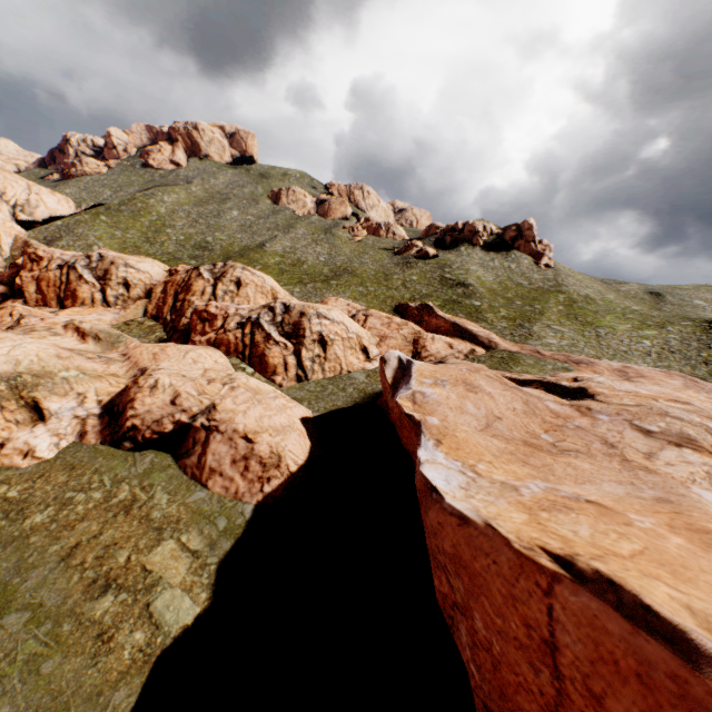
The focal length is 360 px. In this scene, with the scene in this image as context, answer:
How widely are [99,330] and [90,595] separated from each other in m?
27.6

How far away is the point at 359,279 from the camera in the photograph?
62.1 meters

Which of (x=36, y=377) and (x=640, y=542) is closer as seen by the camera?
(x=640, y=542)

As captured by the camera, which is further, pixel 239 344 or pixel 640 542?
pixel 239 344

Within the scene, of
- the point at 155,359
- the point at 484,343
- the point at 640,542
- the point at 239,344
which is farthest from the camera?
the point at 484,343

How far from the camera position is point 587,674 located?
660cm

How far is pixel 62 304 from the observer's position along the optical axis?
146 feet

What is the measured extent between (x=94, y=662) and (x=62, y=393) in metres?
17.7

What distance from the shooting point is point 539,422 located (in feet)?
61.5

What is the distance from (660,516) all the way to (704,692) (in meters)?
5.61

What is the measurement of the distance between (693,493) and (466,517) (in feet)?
31.3

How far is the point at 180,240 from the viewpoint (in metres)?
74.3

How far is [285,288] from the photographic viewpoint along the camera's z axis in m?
56.5

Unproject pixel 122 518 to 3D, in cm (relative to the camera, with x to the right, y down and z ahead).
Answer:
(-1210, 846, 1848)

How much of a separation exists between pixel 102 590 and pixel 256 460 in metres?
8.50

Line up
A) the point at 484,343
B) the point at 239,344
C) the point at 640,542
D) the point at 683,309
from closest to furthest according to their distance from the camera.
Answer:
the point at 640,542
the point at 239,344
the point at 484,343
the point at 683,309

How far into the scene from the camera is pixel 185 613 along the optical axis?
14.4 metres

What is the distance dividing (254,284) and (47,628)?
1428 inches

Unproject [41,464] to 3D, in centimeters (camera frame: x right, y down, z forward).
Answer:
(-1881, 649, 2131)

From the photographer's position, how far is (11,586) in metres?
15.1

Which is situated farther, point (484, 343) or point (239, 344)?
point (484, 343)

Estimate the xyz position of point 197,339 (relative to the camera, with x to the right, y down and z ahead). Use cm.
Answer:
(-1571, -160, 3528)

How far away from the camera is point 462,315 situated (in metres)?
48.8
